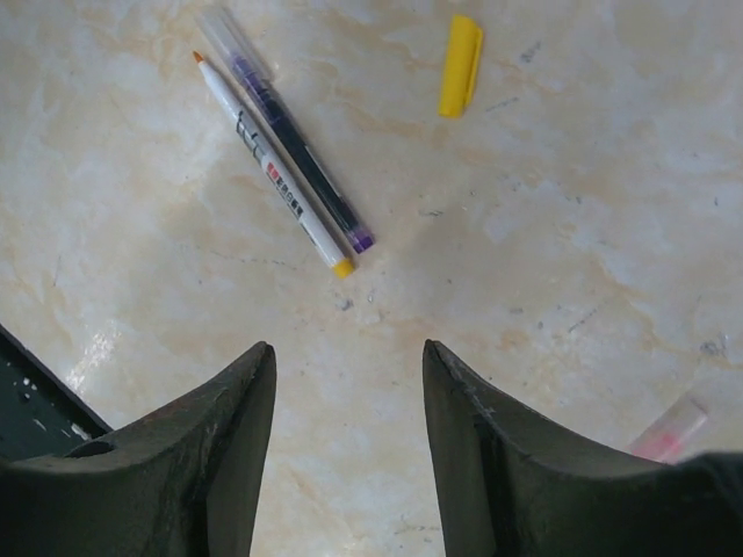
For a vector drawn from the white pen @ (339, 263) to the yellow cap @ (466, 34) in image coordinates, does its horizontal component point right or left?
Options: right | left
right

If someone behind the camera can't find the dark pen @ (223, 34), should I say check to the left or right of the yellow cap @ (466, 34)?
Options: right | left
left

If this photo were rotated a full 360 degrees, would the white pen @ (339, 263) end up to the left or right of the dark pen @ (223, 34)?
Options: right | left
right

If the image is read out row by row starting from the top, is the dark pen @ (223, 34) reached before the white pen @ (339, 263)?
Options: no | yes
yes

